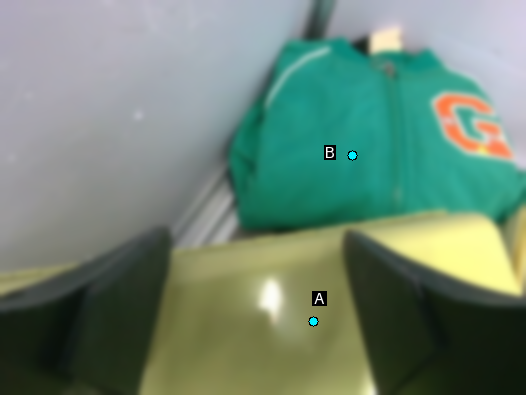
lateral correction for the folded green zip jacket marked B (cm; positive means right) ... +9
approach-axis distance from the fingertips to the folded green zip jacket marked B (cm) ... 14
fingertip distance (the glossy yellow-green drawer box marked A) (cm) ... 4
